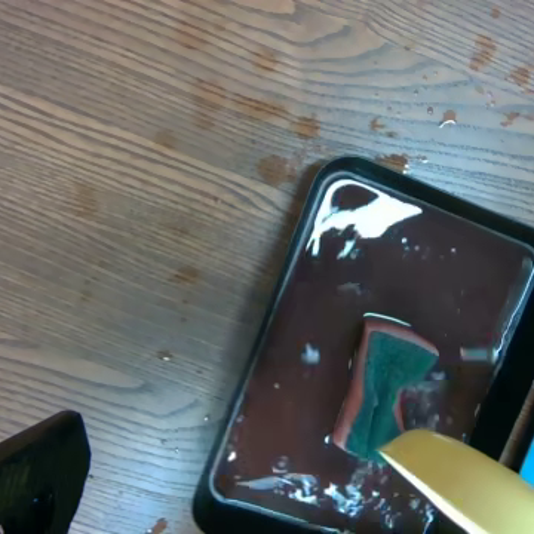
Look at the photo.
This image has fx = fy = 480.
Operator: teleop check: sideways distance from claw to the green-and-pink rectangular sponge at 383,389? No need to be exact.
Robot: 4 centimetres to the right
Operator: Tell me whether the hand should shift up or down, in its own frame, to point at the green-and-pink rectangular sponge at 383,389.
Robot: down
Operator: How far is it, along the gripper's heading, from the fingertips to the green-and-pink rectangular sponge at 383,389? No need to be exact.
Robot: 19 centimetres
